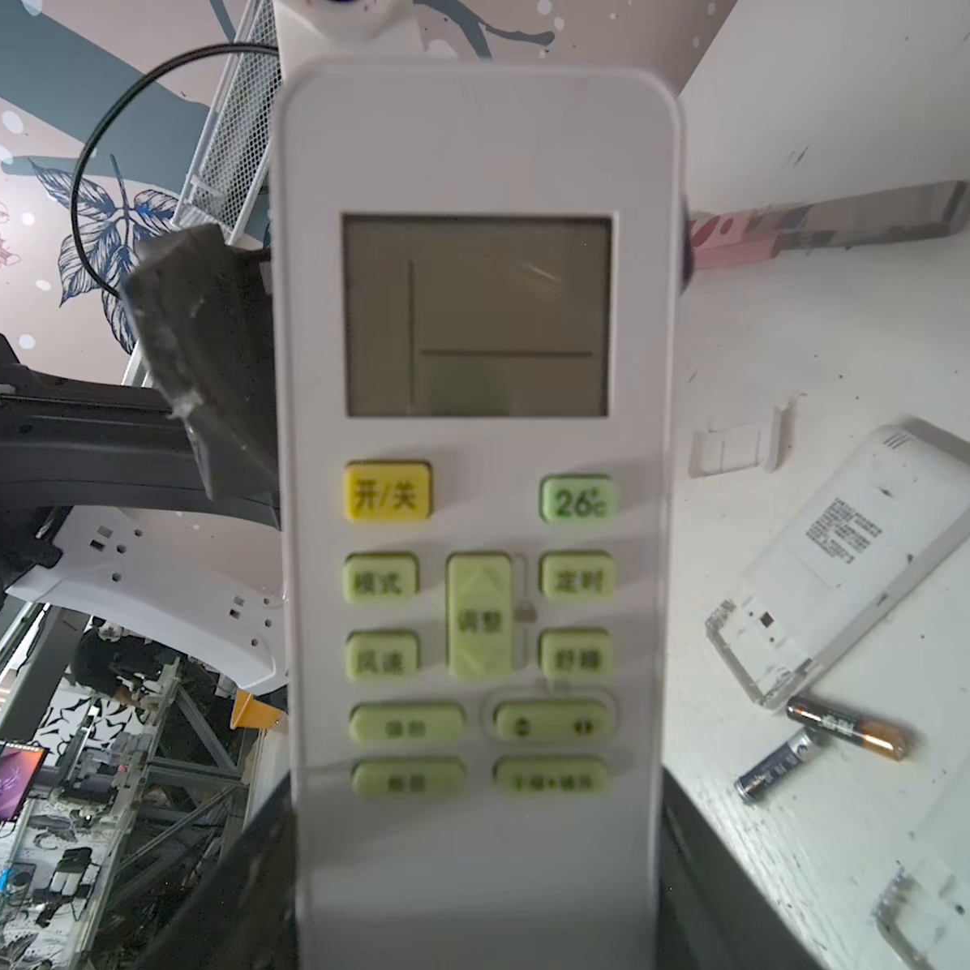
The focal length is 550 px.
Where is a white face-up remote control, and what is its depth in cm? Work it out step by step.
Pixel: (475, 194)
Opposite edges: (285, 517), (667, 517)
Size in the image = 667 - 285 = 382 px
Physical size ≈ 5.2 cm
Distance = focal length × physical size / size in the image = 550 × 5.2 / 382 = 7.5 cm
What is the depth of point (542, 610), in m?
0.07
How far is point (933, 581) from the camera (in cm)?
22.0
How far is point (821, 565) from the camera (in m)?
0.24
